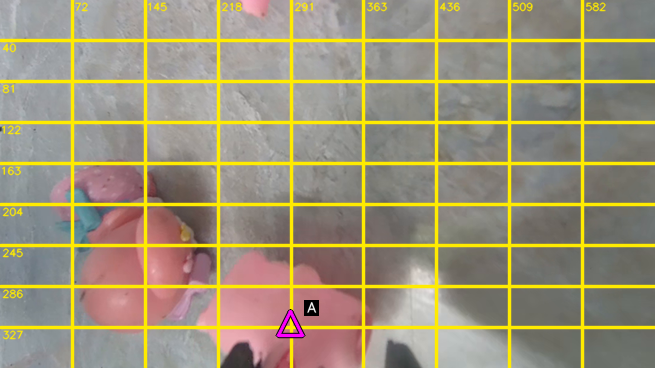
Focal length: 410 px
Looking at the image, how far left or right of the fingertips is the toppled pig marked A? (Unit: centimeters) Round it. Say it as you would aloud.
one centimetre left
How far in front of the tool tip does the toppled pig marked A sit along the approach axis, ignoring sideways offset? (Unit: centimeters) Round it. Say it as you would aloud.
one centimetre
